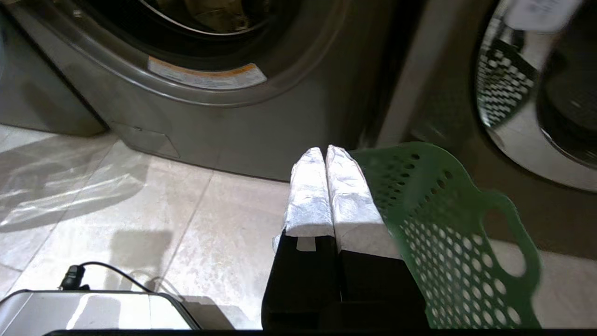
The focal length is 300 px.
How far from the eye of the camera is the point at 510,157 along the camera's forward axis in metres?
0.503

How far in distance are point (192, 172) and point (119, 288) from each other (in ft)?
1.117

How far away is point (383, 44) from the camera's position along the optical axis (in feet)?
1.541

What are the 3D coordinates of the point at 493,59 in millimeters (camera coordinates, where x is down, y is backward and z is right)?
(-137, -384, 246)

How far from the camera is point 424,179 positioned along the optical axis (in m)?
0.614

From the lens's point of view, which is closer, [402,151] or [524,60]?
[524,60]

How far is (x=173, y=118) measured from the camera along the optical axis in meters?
0.700

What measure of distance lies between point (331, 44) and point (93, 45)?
1.551 feet

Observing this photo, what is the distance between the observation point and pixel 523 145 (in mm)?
474

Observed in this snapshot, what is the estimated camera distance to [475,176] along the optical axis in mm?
582

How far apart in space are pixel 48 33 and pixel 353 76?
1.890ft

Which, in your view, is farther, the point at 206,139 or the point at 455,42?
the point at 206,139

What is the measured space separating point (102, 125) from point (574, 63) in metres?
1.080

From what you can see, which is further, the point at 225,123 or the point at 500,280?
the point at 225,123

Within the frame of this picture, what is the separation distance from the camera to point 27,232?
79.0cm

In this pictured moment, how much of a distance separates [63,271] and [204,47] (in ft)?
2.123

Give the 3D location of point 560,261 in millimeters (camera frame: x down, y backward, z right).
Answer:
(238, -758, 658)

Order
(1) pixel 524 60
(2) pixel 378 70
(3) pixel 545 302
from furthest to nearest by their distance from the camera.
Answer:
(3) pixel 545 302, (2) pixel 378 70, (1) pixel 524 60

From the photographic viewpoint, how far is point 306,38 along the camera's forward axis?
1.626 feet

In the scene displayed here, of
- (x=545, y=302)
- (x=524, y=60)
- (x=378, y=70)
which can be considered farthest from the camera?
(x=545, y=302)

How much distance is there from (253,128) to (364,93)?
0.254 meters

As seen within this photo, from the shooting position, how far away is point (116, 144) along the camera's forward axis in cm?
92.9

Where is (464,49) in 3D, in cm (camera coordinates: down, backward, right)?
(-15.3, -39.4, 21.5)
